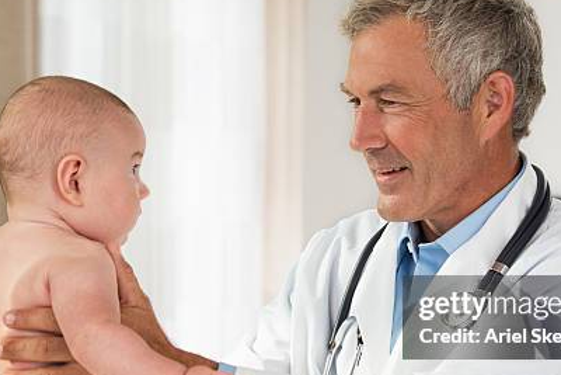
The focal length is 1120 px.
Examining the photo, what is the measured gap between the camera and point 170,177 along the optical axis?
361cm

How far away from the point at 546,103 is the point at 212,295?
1.40 metres

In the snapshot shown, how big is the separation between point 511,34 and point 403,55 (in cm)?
18

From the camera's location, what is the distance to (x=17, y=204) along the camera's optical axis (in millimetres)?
1425

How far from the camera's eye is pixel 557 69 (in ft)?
13.4

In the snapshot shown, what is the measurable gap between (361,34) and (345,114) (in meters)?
2.38

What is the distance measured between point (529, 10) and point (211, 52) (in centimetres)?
211

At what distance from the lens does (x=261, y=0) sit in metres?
3.78

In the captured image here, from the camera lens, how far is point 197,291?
3.68 meters

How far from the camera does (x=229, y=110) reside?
3.73 metres

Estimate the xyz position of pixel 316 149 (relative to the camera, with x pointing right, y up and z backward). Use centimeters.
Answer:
(13, 13, -399)

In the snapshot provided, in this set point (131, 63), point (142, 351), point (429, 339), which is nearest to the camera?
point (142, 351)

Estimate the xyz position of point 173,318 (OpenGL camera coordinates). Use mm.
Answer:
(-346, -421, -3636)

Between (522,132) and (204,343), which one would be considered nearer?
(522,132)

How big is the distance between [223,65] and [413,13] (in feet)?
7.11

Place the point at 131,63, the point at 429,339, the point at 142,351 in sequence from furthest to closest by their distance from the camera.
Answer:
the point at 131,63
the point at 429,339
the point at 142,351

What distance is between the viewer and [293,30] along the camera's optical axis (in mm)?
3834

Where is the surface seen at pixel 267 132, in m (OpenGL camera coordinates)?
(-0.04, 0.19, -3.83)

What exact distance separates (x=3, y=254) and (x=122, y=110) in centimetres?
24

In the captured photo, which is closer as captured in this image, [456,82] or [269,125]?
[456,82]

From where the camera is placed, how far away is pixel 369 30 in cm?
160

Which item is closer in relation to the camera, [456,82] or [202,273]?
[456,82]

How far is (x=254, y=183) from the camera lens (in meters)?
3.78
